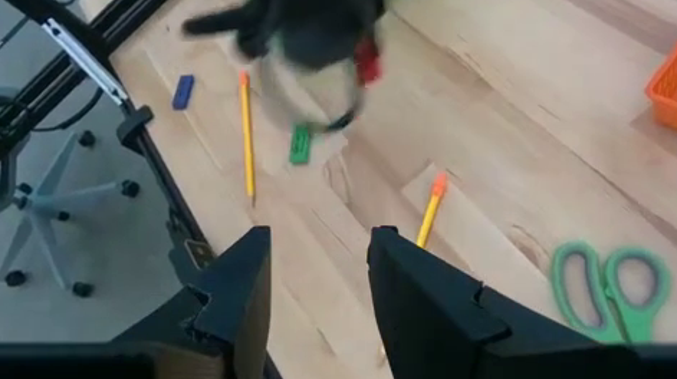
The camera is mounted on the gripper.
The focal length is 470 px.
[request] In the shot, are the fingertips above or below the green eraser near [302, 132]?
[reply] Below
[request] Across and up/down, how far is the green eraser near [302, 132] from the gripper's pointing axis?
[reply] 1.2 cm to the right, 9.4 cm down
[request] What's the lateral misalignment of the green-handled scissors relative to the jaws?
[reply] 25.0 cm to the right
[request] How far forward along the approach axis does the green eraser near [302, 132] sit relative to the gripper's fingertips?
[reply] About 41.0 cm
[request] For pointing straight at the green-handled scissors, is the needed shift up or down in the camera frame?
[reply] Down
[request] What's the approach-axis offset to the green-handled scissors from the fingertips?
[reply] About 18.3 cm
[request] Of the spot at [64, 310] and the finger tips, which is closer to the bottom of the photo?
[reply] The spot at [64, 310]
